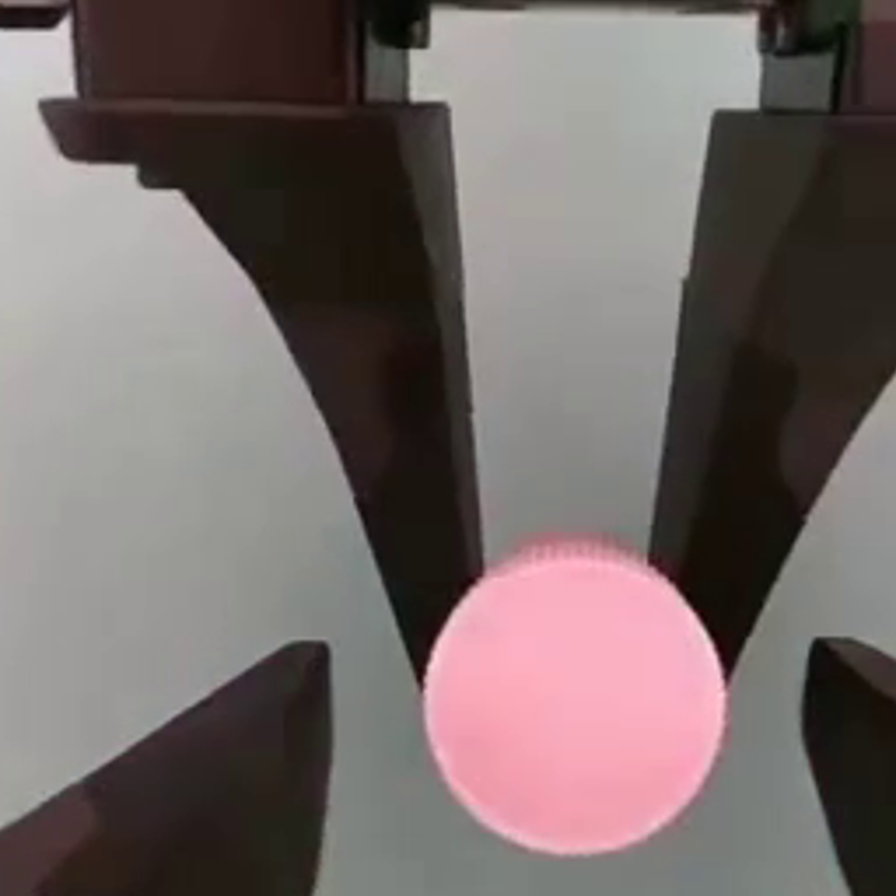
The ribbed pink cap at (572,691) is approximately 27 mm in width.
